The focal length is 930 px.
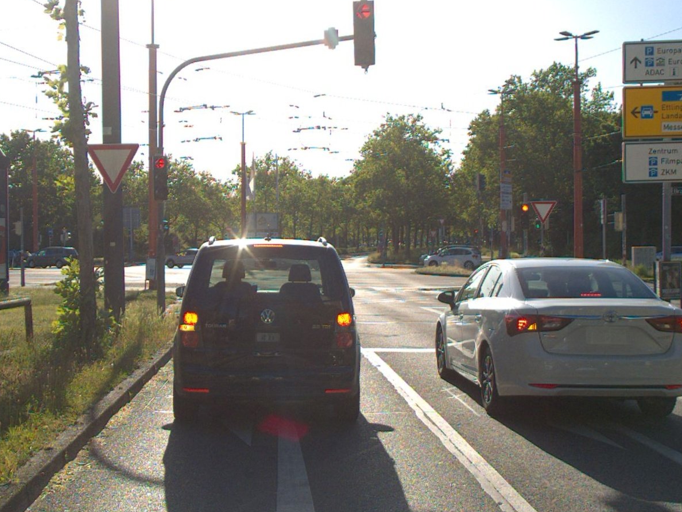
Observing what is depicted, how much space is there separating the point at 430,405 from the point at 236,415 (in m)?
2.04

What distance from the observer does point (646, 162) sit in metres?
23.0

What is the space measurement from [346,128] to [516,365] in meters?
32.9

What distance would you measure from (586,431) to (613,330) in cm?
88

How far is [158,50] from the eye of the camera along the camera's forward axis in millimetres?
39686

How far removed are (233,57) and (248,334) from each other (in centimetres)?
1062

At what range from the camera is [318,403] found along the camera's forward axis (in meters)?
8.45

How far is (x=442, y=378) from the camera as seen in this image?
1155cm

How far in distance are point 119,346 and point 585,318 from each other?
263 inches

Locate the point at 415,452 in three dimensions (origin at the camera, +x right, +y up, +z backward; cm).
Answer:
(57, -145, -725)

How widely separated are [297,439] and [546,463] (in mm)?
1983

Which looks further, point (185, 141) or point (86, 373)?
point (185, 141)

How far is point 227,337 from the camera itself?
314 inches

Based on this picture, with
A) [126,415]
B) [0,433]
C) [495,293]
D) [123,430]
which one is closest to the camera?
[0,433]

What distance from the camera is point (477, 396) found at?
10.1m

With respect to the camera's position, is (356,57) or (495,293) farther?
(356,57)

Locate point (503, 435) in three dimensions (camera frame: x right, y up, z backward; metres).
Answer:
(1.36, -1.44, -7.92)

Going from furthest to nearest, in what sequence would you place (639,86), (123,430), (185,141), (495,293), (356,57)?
(185,141) > (639,86) > (356,57) > (495,293) > (123,430)

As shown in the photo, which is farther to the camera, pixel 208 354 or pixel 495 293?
pixel 495 293

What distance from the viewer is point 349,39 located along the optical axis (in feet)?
56.8

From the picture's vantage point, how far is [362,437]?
25.8 ft

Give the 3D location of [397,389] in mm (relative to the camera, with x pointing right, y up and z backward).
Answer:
(632, -1424, -10497)

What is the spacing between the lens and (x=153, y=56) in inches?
1552
